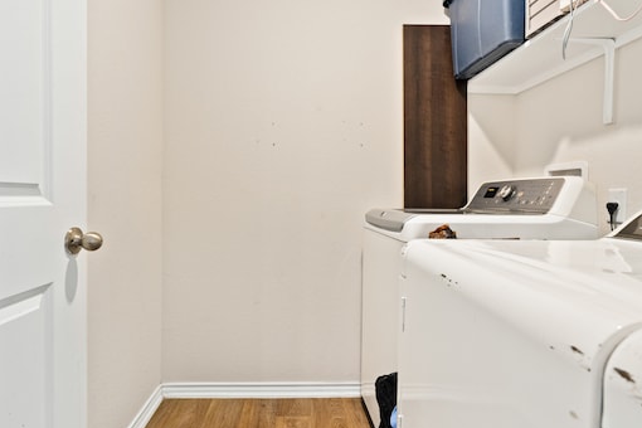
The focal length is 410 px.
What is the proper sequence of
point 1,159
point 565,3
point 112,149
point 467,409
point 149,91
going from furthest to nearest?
1. point 149,91
2. point 112,149
3. point 565,3
4. point 1,159
5. point 467,409

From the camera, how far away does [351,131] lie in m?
2.02

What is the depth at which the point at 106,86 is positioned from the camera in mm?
1410

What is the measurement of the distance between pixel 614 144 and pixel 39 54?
5.15 ft

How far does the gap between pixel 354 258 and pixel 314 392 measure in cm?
68

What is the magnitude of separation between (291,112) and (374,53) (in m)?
0.50

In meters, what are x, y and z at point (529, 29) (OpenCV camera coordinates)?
(0.70, -0.62, 1.42)

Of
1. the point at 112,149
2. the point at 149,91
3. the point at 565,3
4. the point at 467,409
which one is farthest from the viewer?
the point at 149,91

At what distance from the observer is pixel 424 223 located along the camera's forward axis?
1207 millimetres

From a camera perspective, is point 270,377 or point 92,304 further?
point 270,377

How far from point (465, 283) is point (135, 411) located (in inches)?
63.5

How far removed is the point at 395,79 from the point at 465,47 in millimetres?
348

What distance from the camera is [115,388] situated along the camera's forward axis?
57.6 inches

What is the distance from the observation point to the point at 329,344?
6.61ft

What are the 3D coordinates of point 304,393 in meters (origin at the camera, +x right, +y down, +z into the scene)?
(-0.08, 0.87, 1.99)

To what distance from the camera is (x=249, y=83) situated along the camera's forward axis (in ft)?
6.54

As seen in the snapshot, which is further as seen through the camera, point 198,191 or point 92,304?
point 198,191

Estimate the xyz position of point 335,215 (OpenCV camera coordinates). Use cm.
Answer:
(7, 1, 203)

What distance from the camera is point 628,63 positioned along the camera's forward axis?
1282 mm

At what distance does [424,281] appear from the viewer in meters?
0.72

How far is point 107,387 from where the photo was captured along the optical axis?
55.2 inches

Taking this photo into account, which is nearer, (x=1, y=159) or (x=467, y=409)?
(x=467, y=409)

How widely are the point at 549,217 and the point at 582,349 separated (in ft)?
3.49
